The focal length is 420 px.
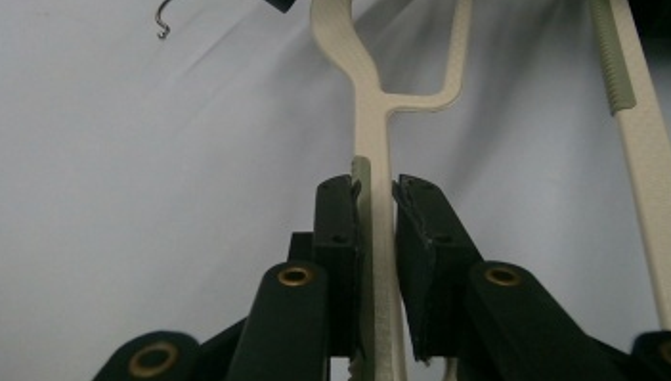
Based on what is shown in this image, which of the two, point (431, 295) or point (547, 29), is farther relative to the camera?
point (547, 29)

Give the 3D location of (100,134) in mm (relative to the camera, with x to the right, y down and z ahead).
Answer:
(-129, -30, 226)

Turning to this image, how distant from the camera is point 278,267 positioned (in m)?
0.076

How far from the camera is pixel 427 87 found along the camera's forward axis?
20.4 centimetres

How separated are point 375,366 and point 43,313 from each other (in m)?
0.171

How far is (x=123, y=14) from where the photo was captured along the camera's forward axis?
271mm

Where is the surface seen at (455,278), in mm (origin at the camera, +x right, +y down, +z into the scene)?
(22, 16, 77)

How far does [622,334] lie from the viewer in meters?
0.142

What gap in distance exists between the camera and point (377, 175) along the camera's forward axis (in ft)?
0.385

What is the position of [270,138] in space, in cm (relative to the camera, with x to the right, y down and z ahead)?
(-3.2, -2.6, 20.6)

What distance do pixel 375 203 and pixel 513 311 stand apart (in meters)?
0.051

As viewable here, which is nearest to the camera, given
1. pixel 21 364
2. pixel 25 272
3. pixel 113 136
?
pixel 21 364

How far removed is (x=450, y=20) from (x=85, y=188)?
0.691ft

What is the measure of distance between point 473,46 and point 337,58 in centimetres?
8.5

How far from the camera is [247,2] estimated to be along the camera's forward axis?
25.5 centimetres

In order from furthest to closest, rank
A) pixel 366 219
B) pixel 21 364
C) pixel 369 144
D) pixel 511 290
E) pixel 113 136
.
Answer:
pixel 113 136 > pixel 21 364 > pixel 369 144 > pixel 366 219 > pixel 511 290

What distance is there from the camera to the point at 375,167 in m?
0.120

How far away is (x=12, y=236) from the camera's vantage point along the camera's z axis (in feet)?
0.672

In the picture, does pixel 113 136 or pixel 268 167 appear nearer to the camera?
pixel 268 167

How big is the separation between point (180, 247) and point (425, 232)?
0.453 ft

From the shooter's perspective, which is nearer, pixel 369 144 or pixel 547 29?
pixel 369 144

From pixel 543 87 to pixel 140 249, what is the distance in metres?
0.201

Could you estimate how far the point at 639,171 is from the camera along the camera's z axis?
9.8 cm
